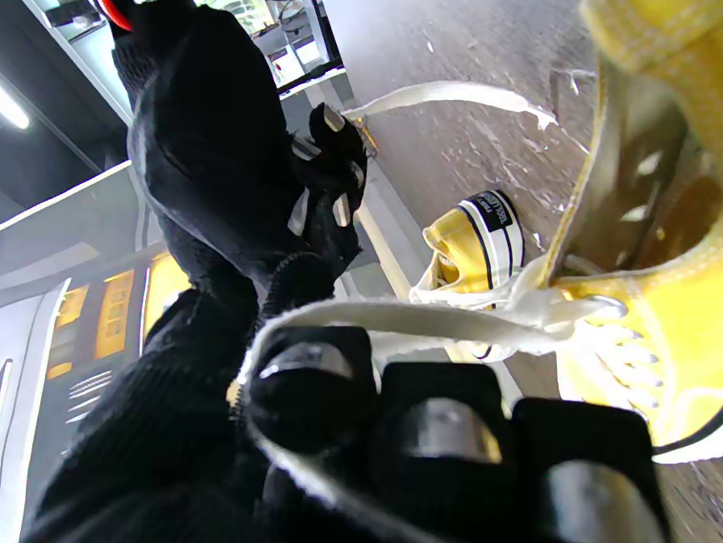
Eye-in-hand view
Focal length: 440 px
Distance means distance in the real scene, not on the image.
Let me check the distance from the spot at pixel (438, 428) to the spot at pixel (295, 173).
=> 144mm
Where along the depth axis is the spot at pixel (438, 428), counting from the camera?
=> 61mm
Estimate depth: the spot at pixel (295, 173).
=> 185mm
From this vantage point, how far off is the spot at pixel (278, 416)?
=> 63mm
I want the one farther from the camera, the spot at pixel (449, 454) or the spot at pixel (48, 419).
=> the spot at pixel (48, 419)
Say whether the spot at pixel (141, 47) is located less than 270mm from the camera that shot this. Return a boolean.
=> true
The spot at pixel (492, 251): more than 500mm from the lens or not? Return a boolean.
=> false
